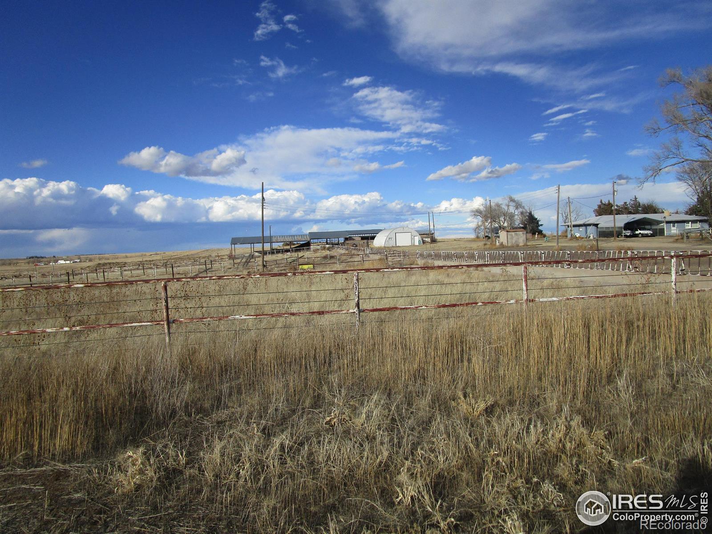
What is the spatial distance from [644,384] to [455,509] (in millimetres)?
3193

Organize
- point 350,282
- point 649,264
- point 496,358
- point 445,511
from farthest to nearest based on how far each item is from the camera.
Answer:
point 649,264 > point 350,282 > point 496,358 > point 445,511

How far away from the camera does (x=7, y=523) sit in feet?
8.30

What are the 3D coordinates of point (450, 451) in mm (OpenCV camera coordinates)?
(745, 1465, 3031)

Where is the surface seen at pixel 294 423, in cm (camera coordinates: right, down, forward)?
(-59, 151, 368)

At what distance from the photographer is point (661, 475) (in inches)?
109

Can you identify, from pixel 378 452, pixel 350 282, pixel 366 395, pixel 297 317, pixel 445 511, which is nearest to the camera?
pixel 445 511

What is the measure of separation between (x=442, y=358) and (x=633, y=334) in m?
3.05

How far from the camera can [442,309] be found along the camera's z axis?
8.94 meters

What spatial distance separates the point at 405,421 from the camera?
360 centimetres

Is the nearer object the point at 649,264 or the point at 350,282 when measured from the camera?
the point at 350,282

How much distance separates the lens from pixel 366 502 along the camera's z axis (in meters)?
2.65

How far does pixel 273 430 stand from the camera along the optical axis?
357cm

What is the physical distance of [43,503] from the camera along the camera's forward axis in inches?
108

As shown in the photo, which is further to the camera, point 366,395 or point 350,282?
point 350,282

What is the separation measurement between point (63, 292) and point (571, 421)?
13651mm

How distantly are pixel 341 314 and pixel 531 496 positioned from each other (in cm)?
688

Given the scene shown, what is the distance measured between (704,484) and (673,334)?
3573 millimetres

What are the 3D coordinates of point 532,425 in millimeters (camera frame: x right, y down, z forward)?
(1485, 1335, 3221)

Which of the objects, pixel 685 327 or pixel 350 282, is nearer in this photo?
pixel 685 327

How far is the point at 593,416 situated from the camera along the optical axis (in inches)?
141

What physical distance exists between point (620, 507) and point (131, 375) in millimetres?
4821

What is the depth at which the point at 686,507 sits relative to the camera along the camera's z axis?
2549 mm
